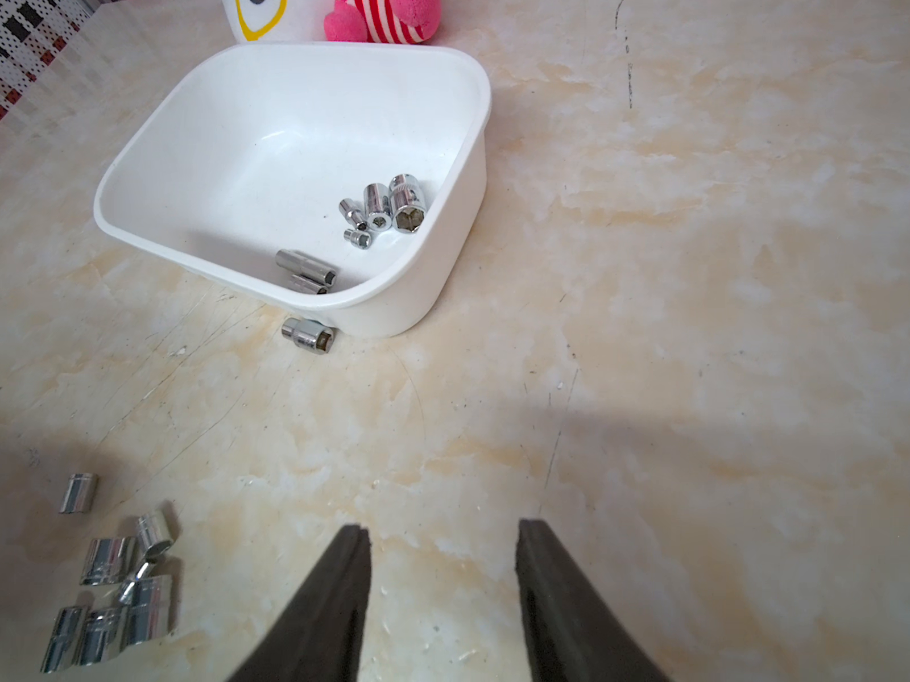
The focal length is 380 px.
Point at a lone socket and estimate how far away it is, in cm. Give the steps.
Pixel: (310, 334)
Opposite edges: (282, 325), (331, 342)
Size in the image = √((331 - 282)² + (342 - 325)²) = 52 px
True size ≈ 3.3 cm
Distance = focal length × true size / size in the image = 380 × 3.3 / 52 = 24.1 cm
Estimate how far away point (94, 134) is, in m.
0.43
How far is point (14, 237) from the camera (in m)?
0.39
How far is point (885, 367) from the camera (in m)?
0.17
